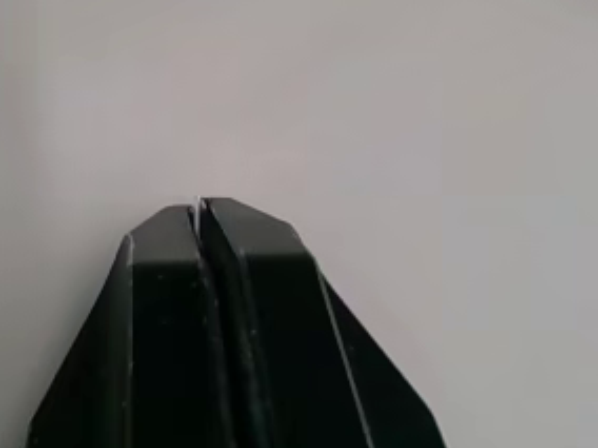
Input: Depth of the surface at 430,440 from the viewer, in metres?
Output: 0.067 m
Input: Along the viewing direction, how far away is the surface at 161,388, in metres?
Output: 0.062 m
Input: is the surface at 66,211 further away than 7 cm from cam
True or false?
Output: True
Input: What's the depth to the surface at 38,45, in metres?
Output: 0.108 m
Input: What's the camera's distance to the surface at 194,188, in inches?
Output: 4.1 in
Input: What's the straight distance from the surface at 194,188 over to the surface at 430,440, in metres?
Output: 0.049 m
